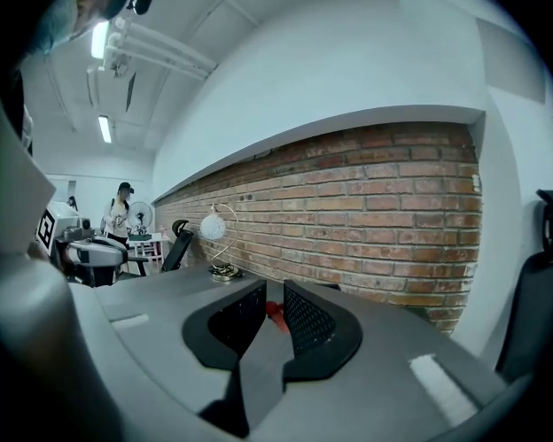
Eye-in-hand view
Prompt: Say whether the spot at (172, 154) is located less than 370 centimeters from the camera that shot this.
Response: Yes

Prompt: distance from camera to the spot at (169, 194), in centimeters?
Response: 197.8 centimeters

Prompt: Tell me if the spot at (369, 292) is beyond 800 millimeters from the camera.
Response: No

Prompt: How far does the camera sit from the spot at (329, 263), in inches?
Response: 20.2 inches

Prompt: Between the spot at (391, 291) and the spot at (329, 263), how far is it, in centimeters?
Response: 26.7 centimeters

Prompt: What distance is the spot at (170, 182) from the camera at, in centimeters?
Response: 145.2 centimeters

